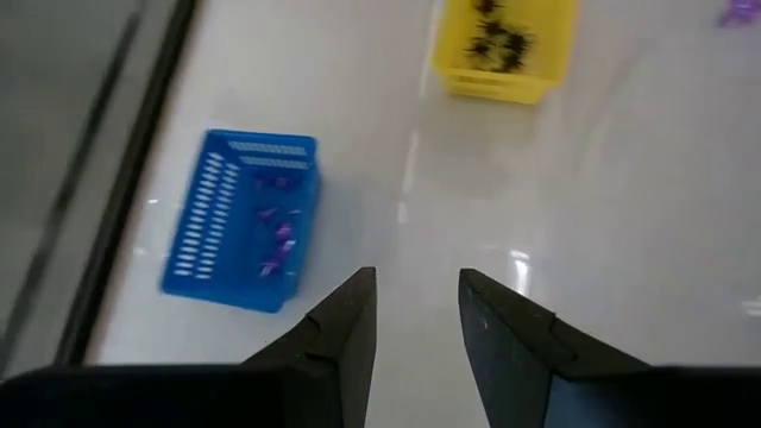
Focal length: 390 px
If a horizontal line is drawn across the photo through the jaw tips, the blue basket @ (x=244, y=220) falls above it.
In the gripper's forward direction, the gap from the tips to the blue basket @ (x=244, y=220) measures 27 centimetres.
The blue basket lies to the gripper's left.
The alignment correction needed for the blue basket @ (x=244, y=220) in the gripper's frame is 15 centimetres to the left and 8 centimetres down.
